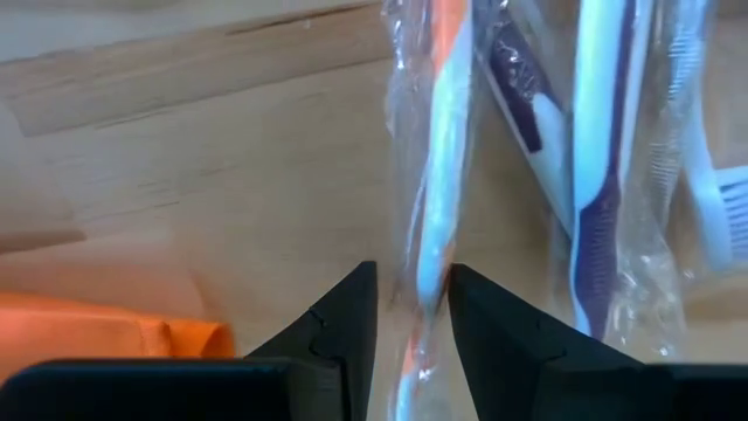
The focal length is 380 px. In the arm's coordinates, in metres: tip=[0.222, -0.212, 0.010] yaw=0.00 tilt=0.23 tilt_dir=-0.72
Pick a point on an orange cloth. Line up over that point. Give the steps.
Orange cloth: at (53, 328)
Spot straight below the gripper: (408, 273)
Offset right in the image ≈ -0.093 m
Offset up in the image ≈ -0.001 m
Image right, in the arm's axes = (cos(yaw), sin(yaw)) = (cos(0.00), sin(0.00)) = (1.000, 0.000)
Image up, in the arm's axes = (-sin(yaw), cos(yaw)) = (0.000, 1.000)
Move = offset right · image right + offset up · image up = -0.093 · (1.000, 0.000) + (-0.001) · (0.000, 1.000) = (-0.093, -0.001) m
New position = tip + move = (0.222, -0.212) + (-0.093, -0.001) = (0.129, -0.213) m
Distance to move = √((-0.093)² + (-0.001)²) = 0.093 m
Lined up to begin with (within 0.02 m)? 0.093 ≥ 0.02, so no
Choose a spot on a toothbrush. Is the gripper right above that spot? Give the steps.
Toothbrush: at (518, 80)
Spot straight below the gripper: (408, 273)
Offset right in the image ≈ 0.024 m
Offset up in the image ≈ 0.054 m
Image right, in the arm's axes = (cos(yaw), sin(yaw)) = (cos(0.00), sin(0.00)) = (1.000, 0.000)
Image up, in the arm's axes = (-sin(yaw), cos(yaw)) = (0.000, 1.000)
Move = offset right · image right + offset up · image up = 0.024 · (1.000, 0.000) + 0.054 · (0.000, 1.000) = (0.024, 0.054) m
New position = tip + move = (0.222, -0.212) + (0.024, 0.054) = (0.246, -0.158) m
Distance to move = √(0.024² + 0.054²) = 0.059 m
Lined up (within 0.02 m)? 0.059 ≥ 0.02, so no
